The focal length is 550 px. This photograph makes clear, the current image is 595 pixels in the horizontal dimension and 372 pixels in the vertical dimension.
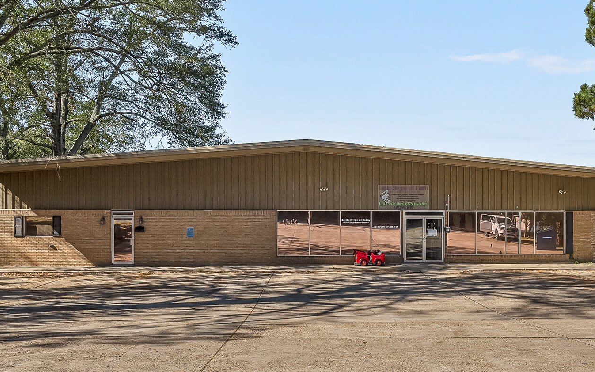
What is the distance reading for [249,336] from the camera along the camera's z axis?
29.0 feet

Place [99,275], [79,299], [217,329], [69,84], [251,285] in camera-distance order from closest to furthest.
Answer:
[217,329]
[79,299]
[251,285]
[99,275]
[69,84]

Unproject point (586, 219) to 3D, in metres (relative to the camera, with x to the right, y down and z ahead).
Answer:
(12.86, 1.51, 23.25)

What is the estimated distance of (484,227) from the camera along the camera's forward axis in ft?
76.2

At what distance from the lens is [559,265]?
22317 mm

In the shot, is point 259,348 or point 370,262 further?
point 370,262

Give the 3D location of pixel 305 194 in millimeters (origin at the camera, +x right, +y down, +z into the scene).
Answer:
(371, 377, 23002)

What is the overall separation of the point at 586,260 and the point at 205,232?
16.6 m

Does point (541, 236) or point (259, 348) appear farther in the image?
point (541, 236)

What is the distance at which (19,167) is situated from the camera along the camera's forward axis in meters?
22.5

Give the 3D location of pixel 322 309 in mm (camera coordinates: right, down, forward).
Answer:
(572, 2698, 11899)

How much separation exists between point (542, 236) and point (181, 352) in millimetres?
19976

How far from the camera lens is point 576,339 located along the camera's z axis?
812 centimetres

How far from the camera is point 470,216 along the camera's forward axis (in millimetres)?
23142

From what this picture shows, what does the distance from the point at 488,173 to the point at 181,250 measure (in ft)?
44.1

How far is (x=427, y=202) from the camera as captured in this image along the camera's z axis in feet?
75.6

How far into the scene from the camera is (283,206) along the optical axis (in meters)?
23.0

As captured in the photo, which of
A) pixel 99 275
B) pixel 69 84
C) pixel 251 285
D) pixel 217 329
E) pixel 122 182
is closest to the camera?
pixel 217 329

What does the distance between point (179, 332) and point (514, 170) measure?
58.3 feet

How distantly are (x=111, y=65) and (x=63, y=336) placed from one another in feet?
70.5

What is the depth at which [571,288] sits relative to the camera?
15.3 m

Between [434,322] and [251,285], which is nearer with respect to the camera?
[434,322]

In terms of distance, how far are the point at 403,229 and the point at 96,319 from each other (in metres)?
15.0
